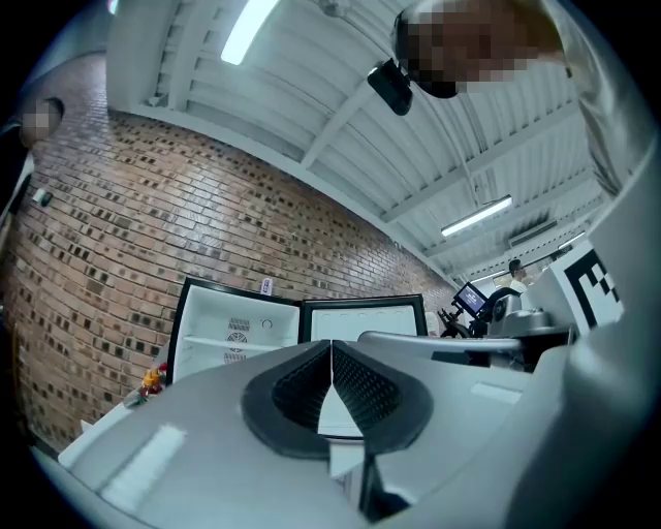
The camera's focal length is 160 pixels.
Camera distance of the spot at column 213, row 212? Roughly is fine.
3 ft.
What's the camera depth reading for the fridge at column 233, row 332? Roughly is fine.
2 ft.
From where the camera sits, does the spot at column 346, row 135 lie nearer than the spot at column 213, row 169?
No.
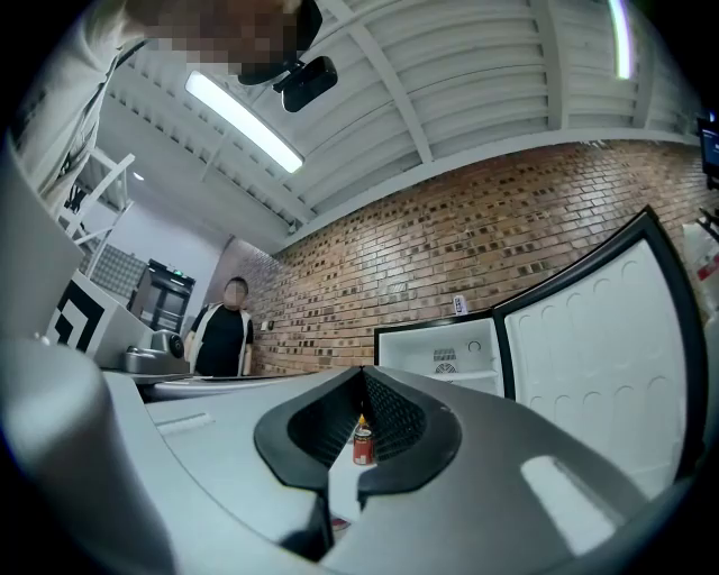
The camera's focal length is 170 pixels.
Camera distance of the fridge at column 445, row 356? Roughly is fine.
2 ft.
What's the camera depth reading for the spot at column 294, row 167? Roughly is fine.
4 ft.
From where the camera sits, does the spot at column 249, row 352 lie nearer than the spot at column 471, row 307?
No.
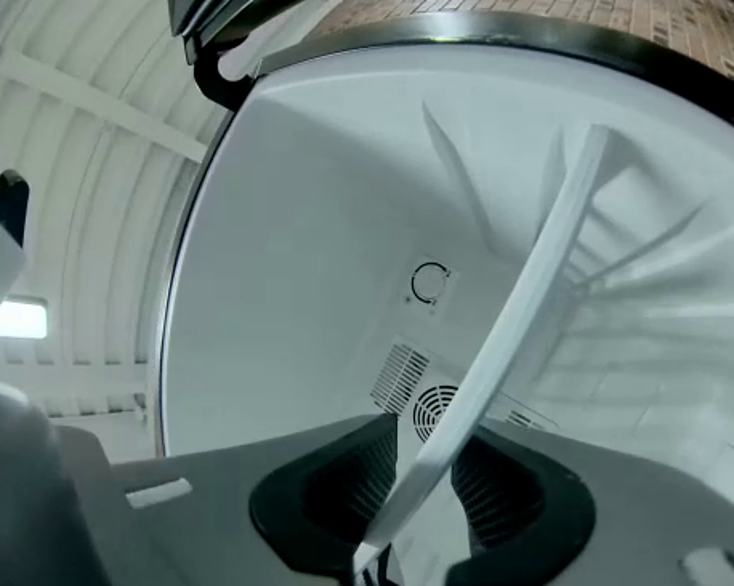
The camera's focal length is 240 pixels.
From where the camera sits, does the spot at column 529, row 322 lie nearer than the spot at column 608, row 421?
Yes.
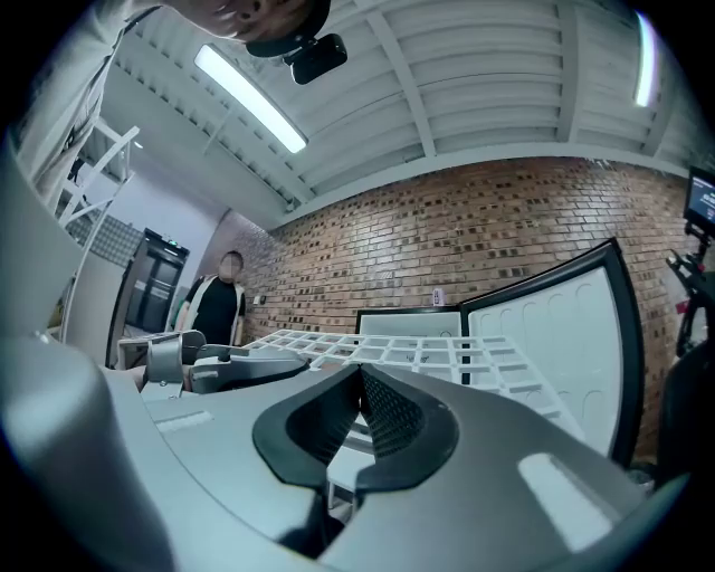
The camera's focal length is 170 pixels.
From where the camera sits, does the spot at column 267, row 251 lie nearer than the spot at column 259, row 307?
No.
